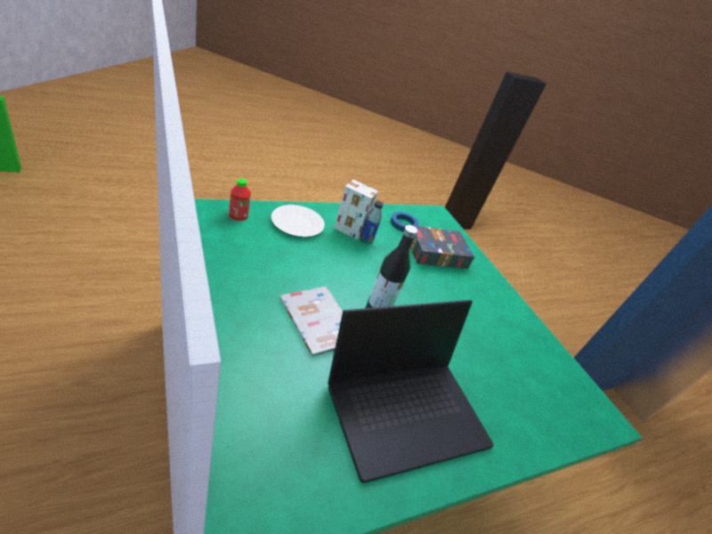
[request] What depth does the camera see the box at pixel <355, 208> at? No need to be exact. Tell me briefly.
[reply] It's about 1.5 m away.
[request] What distance is there between point <303, 380> and the bottle at pixel <392, 272>? No need to be exact. Tell me briefly.
[reply] approx 0.4 m
[request] Give the depth of the plate at pixel <297, 220> relative to the camera. No need to be exact. Tell me briefly.
[reply] Close to 1.5 m.
[request] Along the viewing direction, how far away is point <651, 348>? No need to be exact. Tell me briefly.
[reply] About 2.0 m.
[request] What is the distance between the camera and the bottle at pixel <392, 272>? No need to be exact. Tell me briefly.
[reply] Approximately 1.1 m.
[request] Quick one: point <113, 360> nearer the lens than point <22, 477>?
[reply] no
[request] So how far away from us is point <135, 392> in this picture? No need to be exact. Tell me briefly.
[reply] It's about 1.5 m away.
[request] Compute the norm of the vector from the plate at pixel <297, 220> to point <22, 477>. No need to be exact. Tell me briefly.
[reply] I get 1.1 m.
